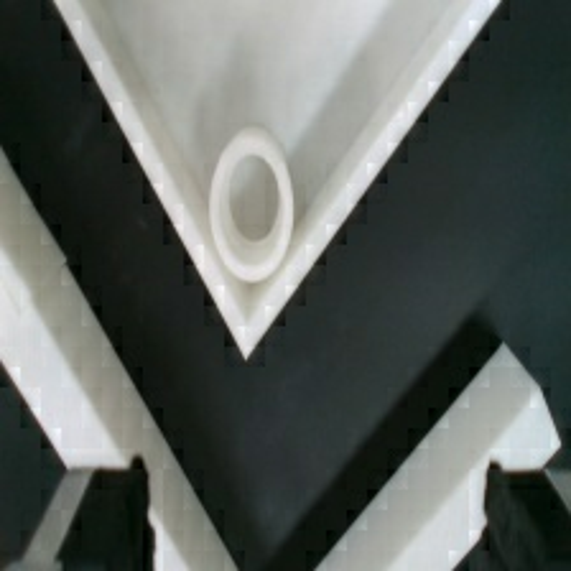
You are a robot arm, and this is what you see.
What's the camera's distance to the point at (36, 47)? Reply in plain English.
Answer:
Around 17.0 cm.
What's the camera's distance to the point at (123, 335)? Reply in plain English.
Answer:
Around 19.3 cm.
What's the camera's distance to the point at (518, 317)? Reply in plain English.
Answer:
Around 20.1 cm.
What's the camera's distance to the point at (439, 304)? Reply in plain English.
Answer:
Around 19.7 cm.
